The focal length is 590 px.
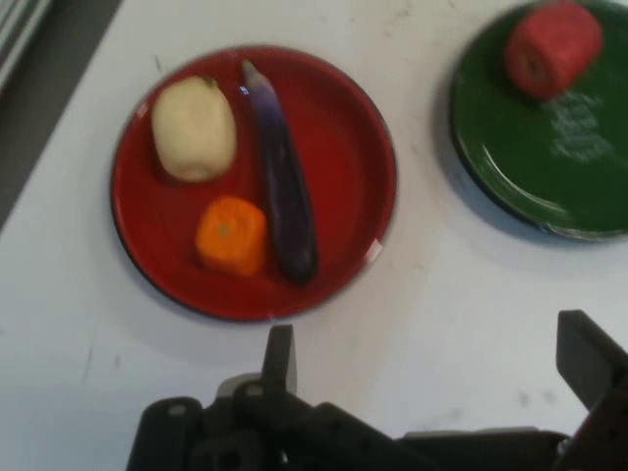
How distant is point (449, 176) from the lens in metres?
0.532

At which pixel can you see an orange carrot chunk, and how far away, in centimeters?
(232,234), 47.5 centimeters

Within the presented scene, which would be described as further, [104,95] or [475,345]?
[104,95]

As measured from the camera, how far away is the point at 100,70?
0.571 metres

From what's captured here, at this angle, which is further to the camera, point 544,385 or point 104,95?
point 104,95

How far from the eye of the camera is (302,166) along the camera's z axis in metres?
0.535

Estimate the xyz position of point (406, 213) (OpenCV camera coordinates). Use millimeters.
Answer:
(82, -19, 524)

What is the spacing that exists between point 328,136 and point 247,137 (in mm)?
75

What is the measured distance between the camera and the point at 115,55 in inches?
22.63

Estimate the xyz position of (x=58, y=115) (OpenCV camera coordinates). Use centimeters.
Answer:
(-23.9, -11.3, 56.2)

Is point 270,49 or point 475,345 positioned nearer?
point 475,345

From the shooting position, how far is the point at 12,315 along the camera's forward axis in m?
0.515

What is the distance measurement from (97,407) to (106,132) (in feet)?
0.807

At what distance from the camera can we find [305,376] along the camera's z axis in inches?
19.36

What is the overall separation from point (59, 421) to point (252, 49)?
0.358m

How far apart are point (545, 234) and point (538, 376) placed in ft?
0.395

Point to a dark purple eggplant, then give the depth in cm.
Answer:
(281, 197), 49.7 cm

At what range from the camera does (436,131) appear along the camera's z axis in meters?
0.544

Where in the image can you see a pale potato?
(194,130)

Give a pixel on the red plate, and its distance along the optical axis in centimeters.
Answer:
(343, 147), 53.7 centimeters

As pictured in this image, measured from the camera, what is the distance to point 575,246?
51.3 cm
